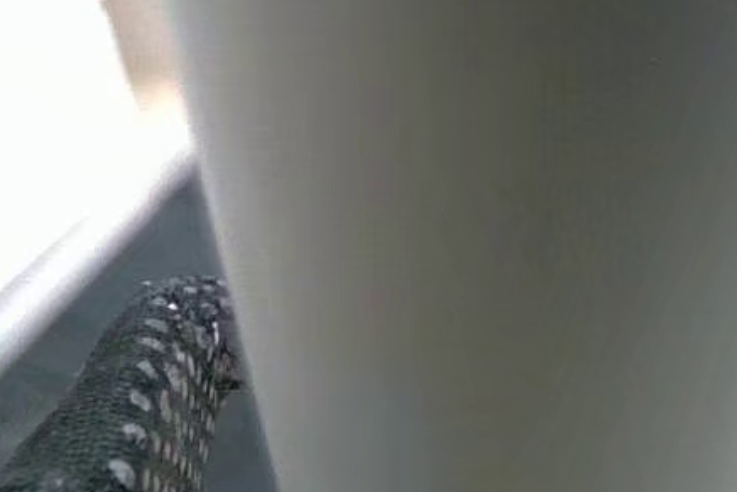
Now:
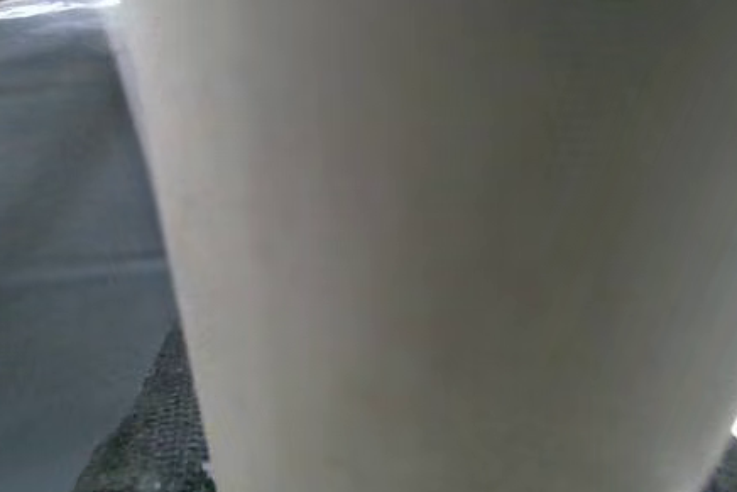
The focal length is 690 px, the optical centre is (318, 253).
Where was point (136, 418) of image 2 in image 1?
on the gripper
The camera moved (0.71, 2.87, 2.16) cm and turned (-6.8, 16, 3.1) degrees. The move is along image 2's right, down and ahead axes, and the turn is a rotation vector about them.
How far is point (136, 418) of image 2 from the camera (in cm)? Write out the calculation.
In image 1: it moves with the camera, so can't triangulate
Estimated depth ≈ 6.9 cm
